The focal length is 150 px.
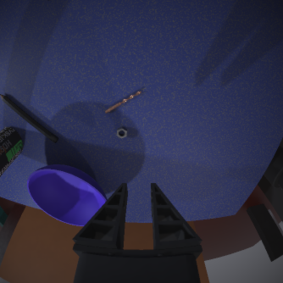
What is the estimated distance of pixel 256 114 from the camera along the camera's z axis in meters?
0.190

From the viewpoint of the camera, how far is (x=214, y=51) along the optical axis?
0.148 metres

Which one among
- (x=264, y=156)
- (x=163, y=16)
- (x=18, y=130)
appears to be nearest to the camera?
(x=163, y=16)

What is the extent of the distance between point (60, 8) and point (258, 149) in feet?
1.237

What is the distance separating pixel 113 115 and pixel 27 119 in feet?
0.419

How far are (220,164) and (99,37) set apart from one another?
259 millimetres

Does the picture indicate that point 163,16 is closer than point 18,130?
Yes

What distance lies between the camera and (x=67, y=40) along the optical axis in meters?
0.138

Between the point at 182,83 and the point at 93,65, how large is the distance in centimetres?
10.8

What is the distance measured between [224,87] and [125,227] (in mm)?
613

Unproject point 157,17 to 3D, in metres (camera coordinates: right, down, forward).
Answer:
(0.017, -0.139, 0.130)

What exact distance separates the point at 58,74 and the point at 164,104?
14.0cm

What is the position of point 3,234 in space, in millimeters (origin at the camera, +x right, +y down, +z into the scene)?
(-1923, 1261, 1190)

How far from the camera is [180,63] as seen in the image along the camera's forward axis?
6.23 inches

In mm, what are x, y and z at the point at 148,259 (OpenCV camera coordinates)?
(4, 77, 78)

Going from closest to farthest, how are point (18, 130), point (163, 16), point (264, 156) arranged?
point (163, 16)
point (18, 130)
point (264, 156)

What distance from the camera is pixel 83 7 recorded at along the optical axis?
11.8 centimetres

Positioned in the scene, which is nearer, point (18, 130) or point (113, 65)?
point (113, 65)

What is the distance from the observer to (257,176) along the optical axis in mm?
260

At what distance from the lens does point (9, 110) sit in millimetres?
173

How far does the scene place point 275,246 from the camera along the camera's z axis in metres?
1.155

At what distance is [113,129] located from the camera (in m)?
0.199
